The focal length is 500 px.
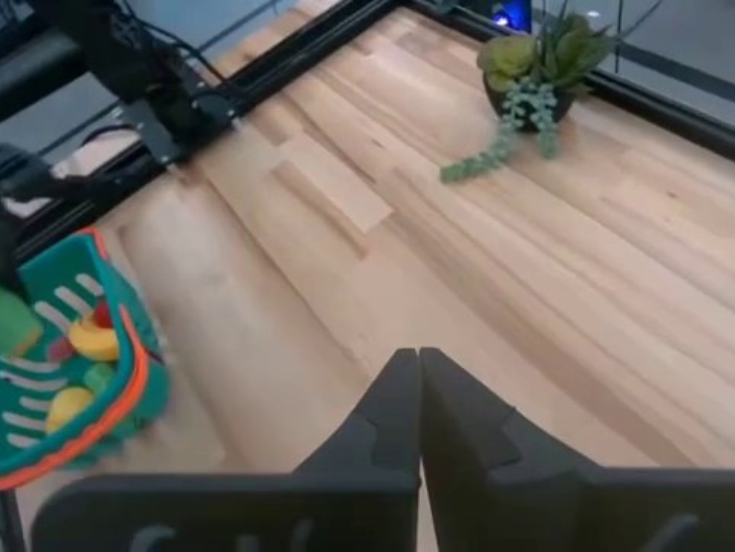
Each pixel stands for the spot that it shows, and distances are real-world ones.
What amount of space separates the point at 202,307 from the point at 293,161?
215 millimetres

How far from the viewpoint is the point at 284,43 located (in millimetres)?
745

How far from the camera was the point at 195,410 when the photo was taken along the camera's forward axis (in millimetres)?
474

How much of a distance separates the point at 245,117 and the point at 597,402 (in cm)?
57.8

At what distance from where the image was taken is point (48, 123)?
976mm

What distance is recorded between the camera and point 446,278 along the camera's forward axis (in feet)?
1.556

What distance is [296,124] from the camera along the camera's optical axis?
664 millimetres

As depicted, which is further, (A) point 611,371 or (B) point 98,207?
(B) point 98,207

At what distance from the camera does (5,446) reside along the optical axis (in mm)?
432

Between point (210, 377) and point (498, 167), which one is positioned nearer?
point (210, 377)

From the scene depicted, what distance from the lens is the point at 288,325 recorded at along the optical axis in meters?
0.496

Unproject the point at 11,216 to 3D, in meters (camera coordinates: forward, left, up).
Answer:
(0.325, 0.233, 0.039)

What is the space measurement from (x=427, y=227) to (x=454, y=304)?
9.5 centimetres

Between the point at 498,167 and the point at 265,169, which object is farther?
the point at 265,169

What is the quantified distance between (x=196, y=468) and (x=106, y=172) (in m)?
0.454

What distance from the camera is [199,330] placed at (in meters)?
0.524

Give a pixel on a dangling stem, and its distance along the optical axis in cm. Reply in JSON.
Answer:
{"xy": [513, 109], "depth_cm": 49.5}

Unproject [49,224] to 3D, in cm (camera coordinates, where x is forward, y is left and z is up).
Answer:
(67.6, 43.2, 7.0)
